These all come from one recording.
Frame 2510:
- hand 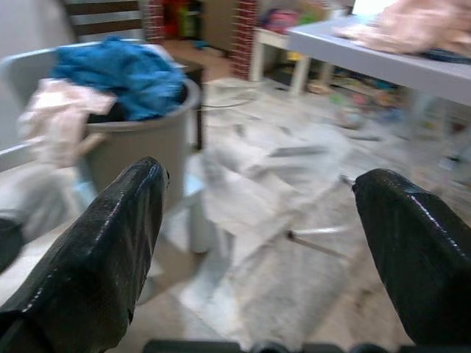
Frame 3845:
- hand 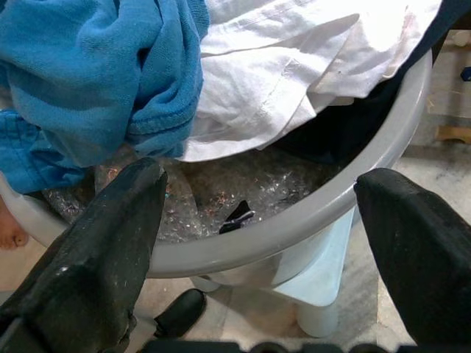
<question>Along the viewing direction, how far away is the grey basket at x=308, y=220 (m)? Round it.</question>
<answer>0.13</answer>
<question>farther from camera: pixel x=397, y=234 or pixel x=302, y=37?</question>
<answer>pixel x=302, y=37</answer>
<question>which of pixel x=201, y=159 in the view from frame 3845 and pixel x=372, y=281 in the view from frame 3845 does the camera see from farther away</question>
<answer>pixel x=372, y=281 in the view from frame 3845</answer>
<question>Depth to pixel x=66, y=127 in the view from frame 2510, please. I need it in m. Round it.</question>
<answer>0.53</answer>
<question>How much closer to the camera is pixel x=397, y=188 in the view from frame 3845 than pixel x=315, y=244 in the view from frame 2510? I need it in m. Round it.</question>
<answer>1.01</answer>
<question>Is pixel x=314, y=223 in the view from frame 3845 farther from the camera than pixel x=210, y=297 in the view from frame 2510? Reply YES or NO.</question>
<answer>NO</answer>
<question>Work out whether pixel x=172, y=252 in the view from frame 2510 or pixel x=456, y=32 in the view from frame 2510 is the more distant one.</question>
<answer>pixel x=172, y=252 in the view from frame 2510</answer>
